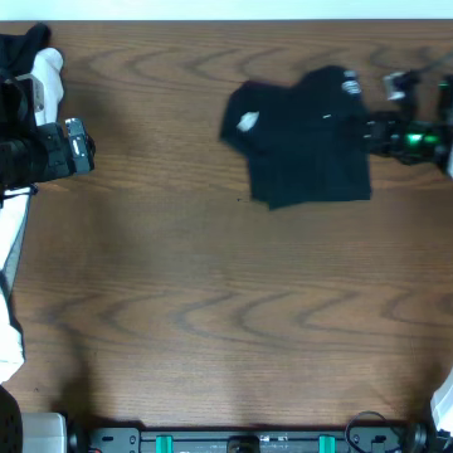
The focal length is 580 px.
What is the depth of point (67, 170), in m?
0.698
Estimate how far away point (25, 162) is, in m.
0.655
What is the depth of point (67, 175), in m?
0.701
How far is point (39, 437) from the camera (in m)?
0.620
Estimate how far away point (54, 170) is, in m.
0.702
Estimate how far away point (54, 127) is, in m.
0.691
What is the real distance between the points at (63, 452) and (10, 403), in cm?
22.9
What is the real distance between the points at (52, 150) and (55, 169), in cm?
2.3
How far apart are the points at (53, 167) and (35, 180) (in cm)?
3.0
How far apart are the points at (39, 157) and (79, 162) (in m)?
0.051
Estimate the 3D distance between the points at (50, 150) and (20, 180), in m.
0.056
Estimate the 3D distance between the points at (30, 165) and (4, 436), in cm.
32.0
